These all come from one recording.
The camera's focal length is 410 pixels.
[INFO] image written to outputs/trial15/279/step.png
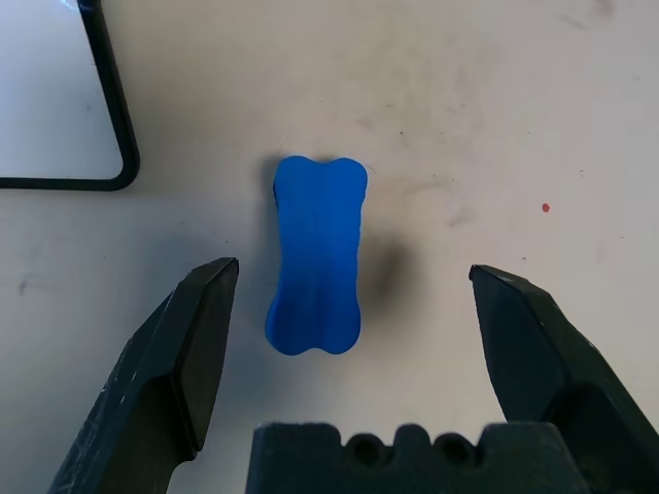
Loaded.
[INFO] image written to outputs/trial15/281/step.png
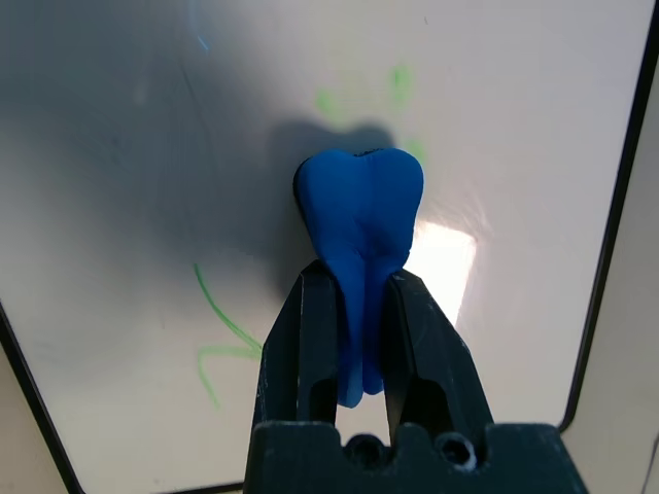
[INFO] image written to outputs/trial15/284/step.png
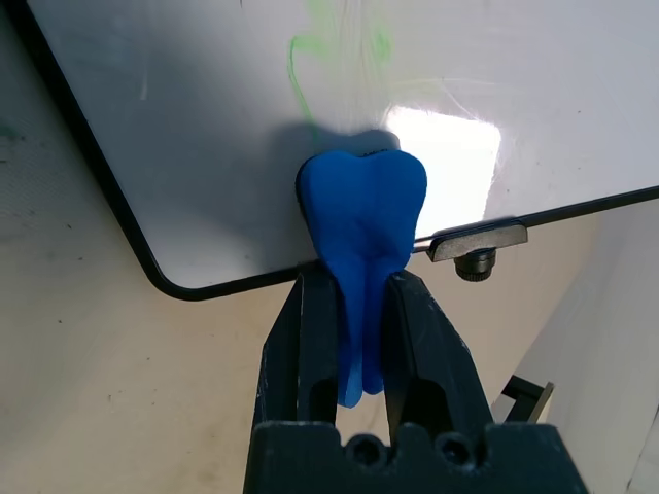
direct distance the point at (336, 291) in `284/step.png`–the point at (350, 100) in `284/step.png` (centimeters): 5.0
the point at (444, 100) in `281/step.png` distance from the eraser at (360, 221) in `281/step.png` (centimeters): 5.4
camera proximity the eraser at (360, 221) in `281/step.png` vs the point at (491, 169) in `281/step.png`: eraser at (360, 221) in `281/step.png`
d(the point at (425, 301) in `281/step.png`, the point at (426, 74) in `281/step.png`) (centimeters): 7.3
